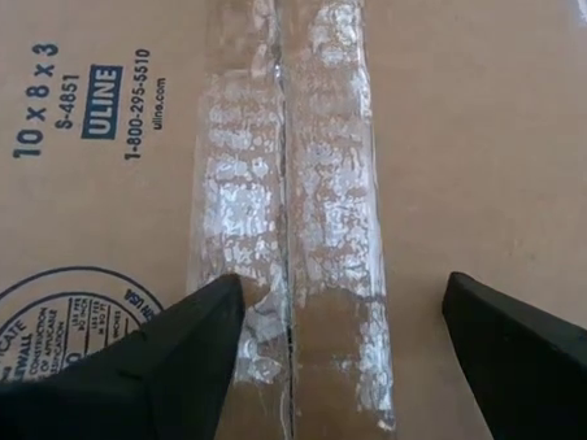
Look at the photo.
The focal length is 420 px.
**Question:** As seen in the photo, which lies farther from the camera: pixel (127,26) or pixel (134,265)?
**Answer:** Pixel (127,26)

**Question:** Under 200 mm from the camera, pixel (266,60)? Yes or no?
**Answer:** Yes

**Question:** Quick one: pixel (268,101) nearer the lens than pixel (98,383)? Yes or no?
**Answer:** No

